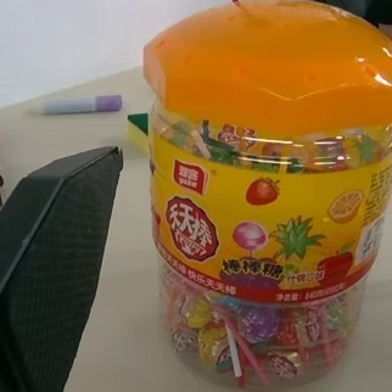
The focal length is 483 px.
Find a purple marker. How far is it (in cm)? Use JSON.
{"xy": [83, 103], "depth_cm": 58.5}
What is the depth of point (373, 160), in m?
0.194
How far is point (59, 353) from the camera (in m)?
0.070
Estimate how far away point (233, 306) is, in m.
0.213
